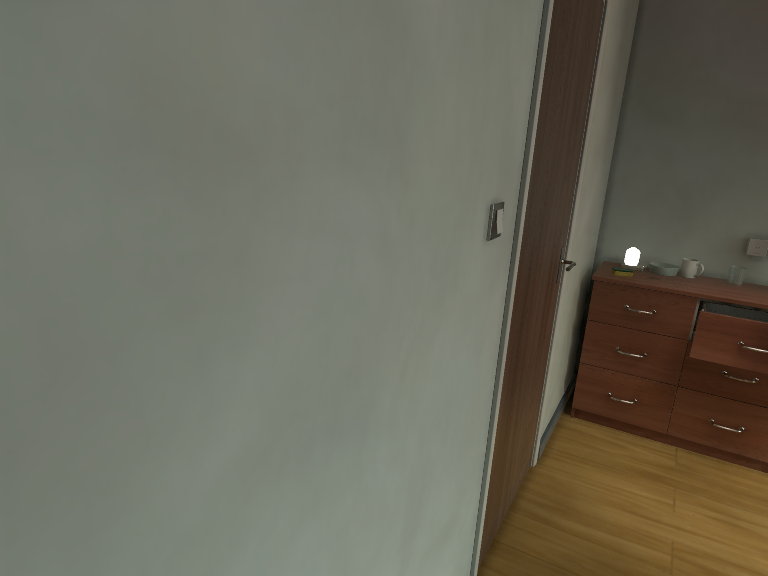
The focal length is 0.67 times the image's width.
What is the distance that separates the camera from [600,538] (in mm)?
2054

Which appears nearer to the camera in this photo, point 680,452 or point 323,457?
point 323,457

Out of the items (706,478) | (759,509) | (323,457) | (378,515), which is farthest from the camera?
(706,478)

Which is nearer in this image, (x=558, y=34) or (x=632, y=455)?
(x=558, y=34)

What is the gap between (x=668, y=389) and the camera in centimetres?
265.6

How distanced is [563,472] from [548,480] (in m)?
0.113

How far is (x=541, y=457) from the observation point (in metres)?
2.564

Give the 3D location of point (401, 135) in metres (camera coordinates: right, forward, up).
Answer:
(0.026, 0.773, 0.226)

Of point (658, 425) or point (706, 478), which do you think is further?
point (658, 425)

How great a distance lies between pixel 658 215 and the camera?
2.915m

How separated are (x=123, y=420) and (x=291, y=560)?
40.0 centimetres

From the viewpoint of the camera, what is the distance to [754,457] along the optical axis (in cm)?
253.0

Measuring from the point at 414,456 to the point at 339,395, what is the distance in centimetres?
39.3

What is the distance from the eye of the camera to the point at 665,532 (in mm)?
2108

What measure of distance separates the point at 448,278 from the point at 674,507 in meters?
1.917

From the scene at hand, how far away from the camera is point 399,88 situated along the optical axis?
0.742m

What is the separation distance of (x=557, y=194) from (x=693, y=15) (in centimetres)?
163.3

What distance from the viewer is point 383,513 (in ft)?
3.237

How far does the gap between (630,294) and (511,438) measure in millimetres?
1174

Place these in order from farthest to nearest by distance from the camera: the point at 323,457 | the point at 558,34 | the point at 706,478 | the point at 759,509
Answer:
the point at 706,478 → the point at 759,509 → the point at 558,34 → the point at 323,457

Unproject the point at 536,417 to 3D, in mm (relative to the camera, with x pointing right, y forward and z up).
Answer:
(692, 2363, -588)

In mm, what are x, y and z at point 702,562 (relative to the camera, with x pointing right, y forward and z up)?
(1201, 1964, -1035)

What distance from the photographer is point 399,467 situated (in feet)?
3.327
